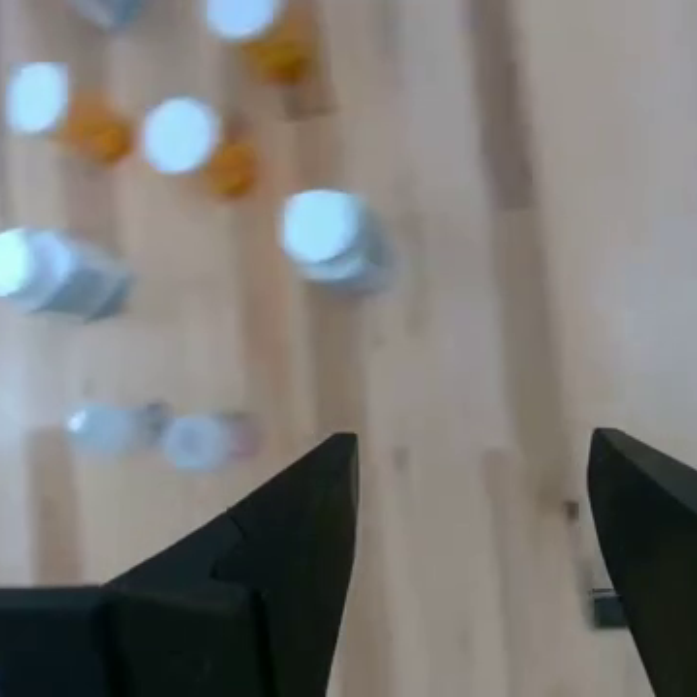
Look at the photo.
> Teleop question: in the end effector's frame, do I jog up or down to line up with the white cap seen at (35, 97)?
up
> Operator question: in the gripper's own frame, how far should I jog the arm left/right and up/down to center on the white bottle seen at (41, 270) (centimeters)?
23 to the left / 3 down
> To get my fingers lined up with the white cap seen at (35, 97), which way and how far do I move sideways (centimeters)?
24 to the left
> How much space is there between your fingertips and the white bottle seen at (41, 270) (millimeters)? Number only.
349
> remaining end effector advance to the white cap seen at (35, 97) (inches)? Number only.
13
